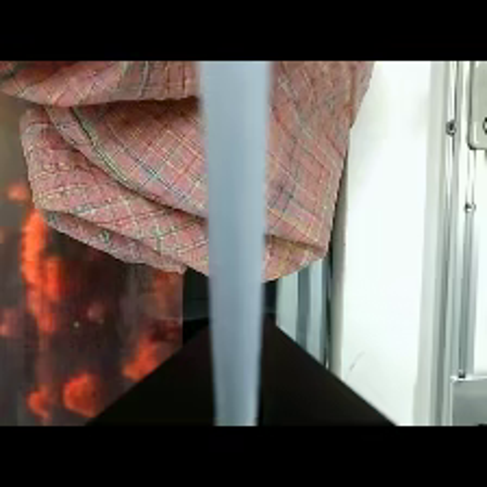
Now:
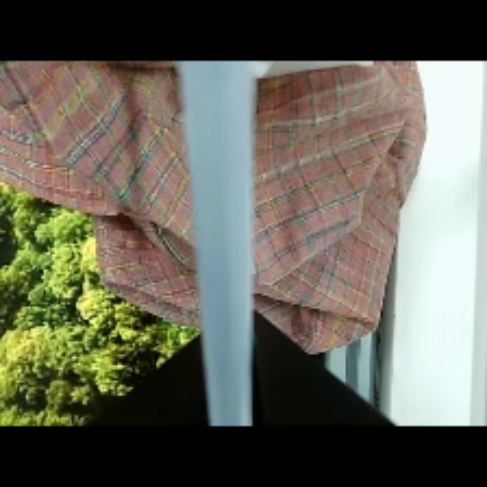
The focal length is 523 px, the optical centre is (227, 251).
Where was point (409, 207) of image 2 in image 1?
[362, 119]
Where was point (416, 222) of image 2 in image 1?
[368, 135]
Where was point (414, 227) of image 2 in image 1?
[366, 139]
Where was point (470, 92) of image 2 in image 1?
out of view
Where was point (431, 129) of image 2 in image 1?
hidden
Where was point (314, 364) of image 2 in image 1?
on the gripper
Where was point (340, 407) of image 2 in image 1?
on the gripper
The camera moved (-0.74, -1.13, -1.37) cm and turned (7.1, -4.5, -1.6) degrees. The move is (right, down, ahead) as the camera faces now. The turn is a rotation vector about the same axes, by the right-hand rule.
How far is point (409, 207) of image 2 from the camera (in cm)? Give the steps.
Same point in image 1: (362, 119)
Lens distortion: small
Corrected for the turn = (362, 119) rotated by (-7.1, 4.5, 1.6) degrees = (406, 188)
Shift in y = 188 − 207 = -19 px
Pixels from centre = 188 − 251 = -63 px
Depth = (focal length × move down − pixels from centre × move ahead) / shift = (523 × (-1.13) − (-63) × (-1.37)) / (-19) = (-590.99 − 86.31) / (-19) = -677.3 / (-19) = 35.6 cm
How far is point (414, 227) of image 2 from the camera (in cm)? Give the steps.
Same point in image 1: (366, 139)
Lens distortion: small
Corrected for the turn = (366, 139) rotated by (-7.1, 4.5, 1.6) degrees = (410, 208)
Shift in y = 208 − 227 = -19 px
Pixels from centre = 208 − 251 = -43 px
Depth = (focal length × move down − pixels from centre × move ahead) / shift = (523 × (-1.13) − (-43) × (-1.37)) / (-19) = (-590.99 − 58.91) / (-19) = -649.9 / (-19) = 34.2 cm
